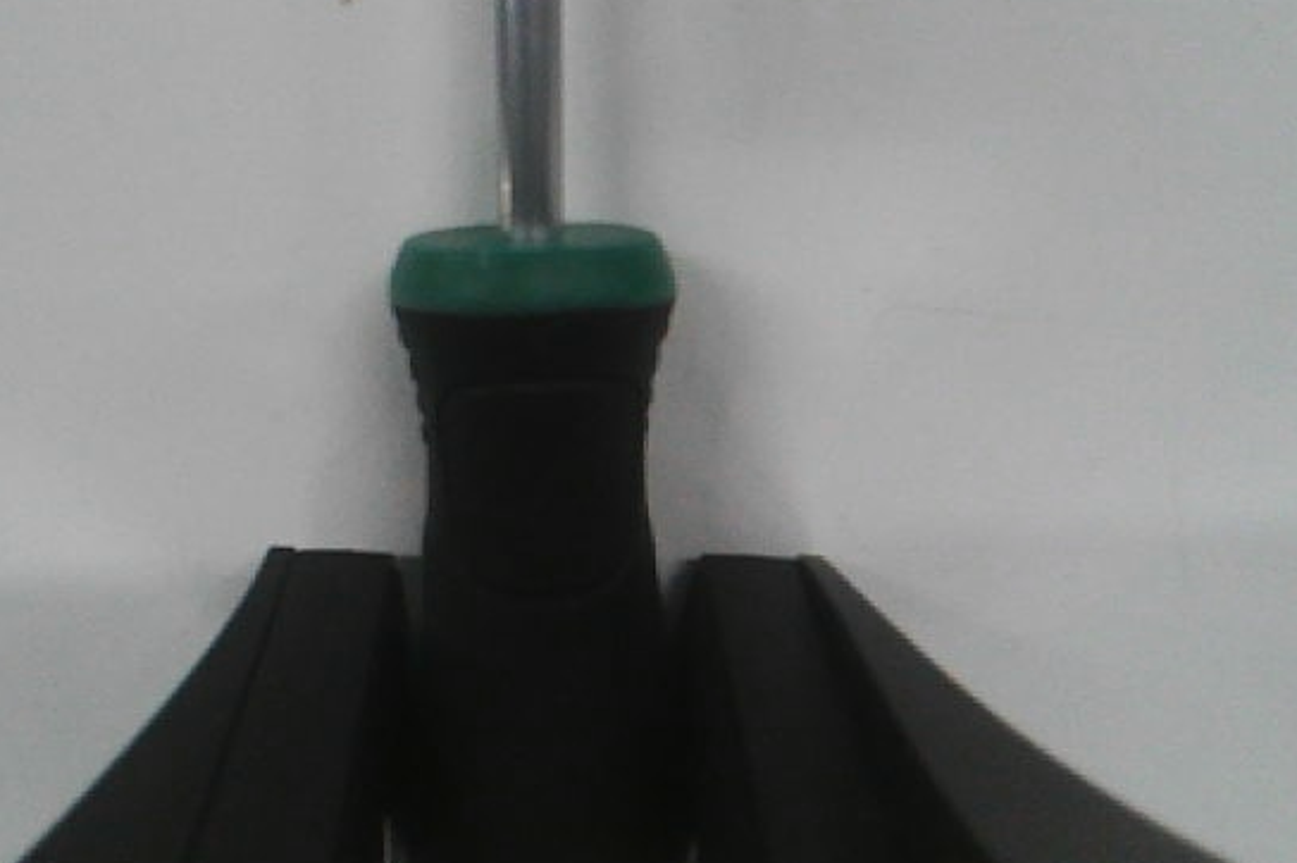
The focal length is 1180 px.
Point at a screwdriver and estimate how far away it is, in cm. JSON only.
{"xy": [535, 315], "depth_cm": 9.4}
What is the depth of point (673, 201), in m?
0.118
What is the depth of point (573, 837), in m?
0.099
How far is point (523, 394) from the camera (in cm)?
9.5
